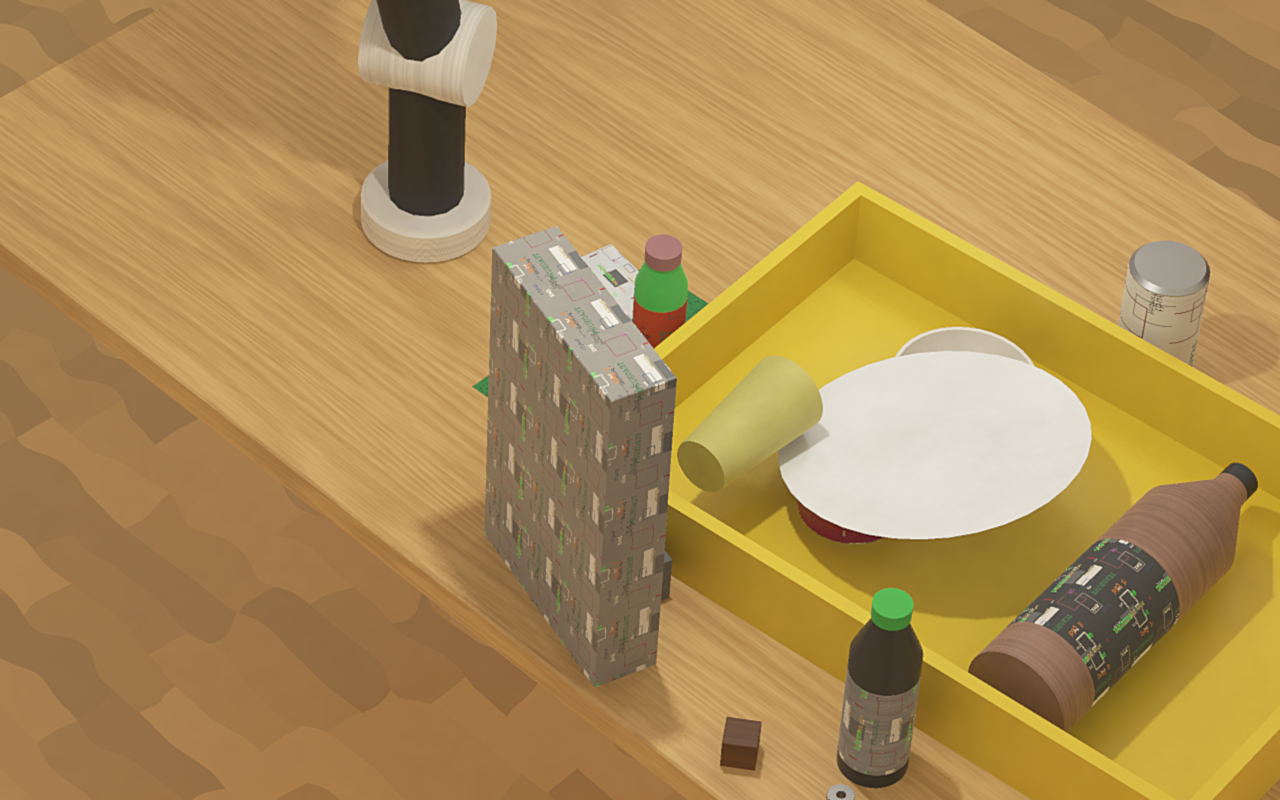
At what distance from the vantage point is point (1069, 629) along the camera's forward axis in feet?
10.131

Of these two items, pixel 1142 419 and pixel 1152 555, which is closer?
pixel 1152 555

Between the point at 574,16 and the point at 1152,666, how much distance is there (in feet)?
2.930

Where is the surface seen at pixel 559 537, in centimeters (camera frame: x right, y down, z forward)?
(-6.1, 10.4, 310.8)

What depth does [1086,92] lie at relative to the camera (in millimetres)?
4657

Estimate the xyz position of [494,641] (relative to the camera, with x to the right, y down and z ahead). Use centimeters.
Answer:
(-11.3, 18.7, 320.0)

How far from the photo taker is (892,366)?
131.77 inches

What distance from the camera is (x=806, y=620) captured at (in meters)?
3.148

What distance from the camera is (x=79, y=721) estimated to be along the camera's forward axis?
3925mm

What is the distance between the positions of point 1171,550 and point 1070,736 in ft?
0.664

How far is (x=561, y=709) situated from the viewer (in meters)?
3.963

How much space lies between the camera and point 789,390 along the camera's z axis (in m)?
3.238

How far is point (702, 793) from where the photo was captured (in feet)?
10.124

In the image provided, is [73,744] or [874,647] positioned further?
[73,744]

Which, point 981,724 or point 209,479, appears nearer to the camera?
point 981,724

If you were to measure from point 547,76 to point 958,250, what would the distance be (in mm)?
456

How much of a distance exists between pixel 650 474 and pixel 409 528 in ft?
1.036
